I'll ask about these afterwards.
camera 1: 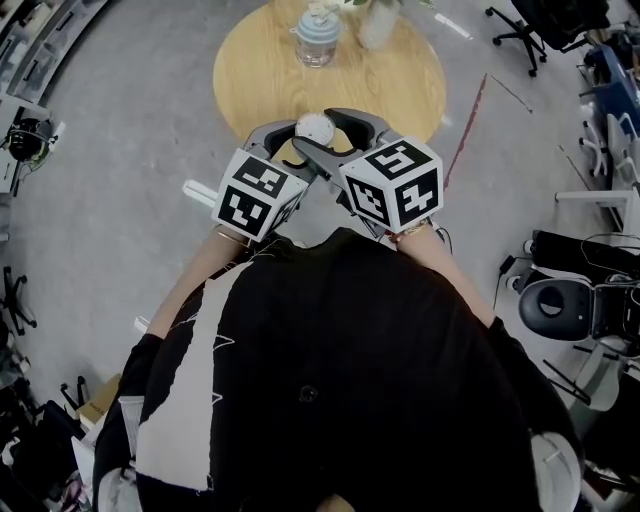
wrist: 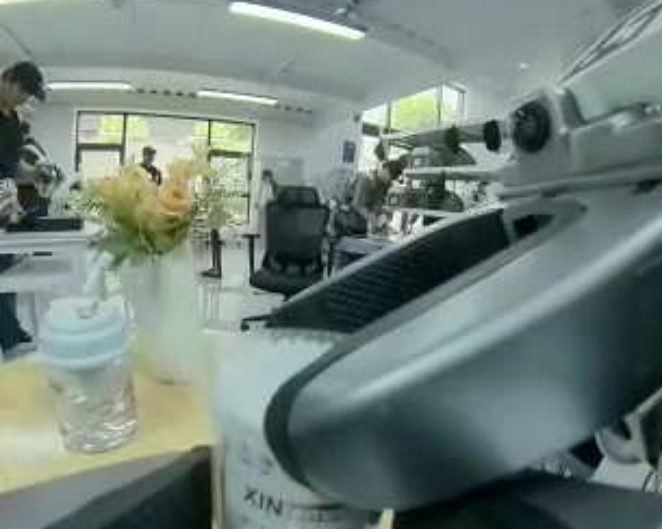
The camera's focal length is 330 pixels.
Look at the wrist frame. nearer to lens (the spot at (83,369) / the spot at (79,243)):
the spot at (83,369)
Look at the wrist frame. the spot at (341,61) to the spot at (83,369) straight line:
4.59 m
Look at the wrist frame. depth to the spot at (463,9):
2.50 m
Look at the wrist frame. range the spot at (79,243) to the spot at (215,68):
3.80 m
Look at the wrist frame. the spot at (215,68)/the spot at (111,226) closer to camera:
the spot at (111,226)
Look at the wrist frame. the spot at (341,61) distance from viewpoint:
3.92 m
